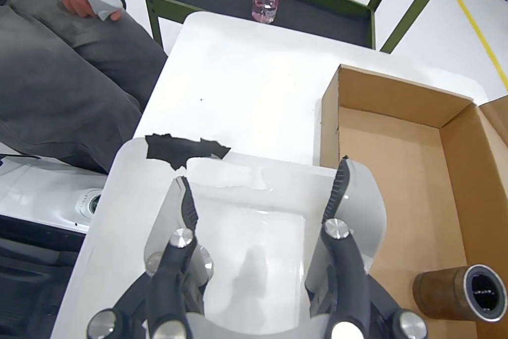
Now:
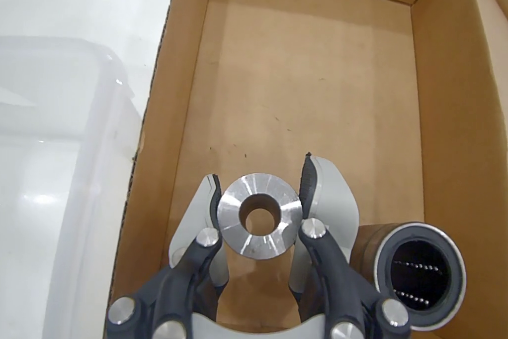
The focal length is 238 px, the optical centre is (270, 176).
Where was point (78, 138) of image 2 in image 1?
[257, 209]
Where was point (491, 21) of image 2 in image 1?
[494, 148]
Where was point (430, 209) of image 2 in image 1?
[471, 260]
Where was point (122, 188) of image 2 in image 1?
hidden
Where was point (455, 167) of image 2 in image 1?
[484, 233]
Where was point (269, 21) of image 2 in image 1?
[360, 138]
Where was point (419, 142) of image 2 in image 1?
[457, 217]
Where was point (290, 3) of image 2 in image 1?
[370, 127]
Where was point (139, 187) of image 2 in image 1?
hidden
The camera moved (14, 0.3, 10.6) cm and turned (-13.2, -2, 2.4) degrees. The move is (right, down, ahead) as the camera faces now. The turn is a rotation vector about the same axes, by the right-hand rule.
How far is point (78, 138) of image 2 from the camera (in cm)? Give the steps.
Same point in image 1: (257, 209)
Lens distortion: small
Without the rotation = (257, 209) rotated by (13.2, 2, -2.4) degrees = (266, 154)
Disparity in x = 266 - 78 = 188 px
Pixels from centre = 266 - 270 = -4 px
Depth = (focal length * move right - pixels from centre * move ahead) / disparity = (238 * 14 - (-4) * 10.6) / 188 = (3332 - (-42.4)) / 188 = 3374.4 / 188 = 17.9 cm
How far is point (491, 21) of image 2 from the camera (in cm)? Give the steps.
Same point in image 1: (494, 148)
Lens distortion: too large to triangulate
Depth by eye ≈ 16.7 cm
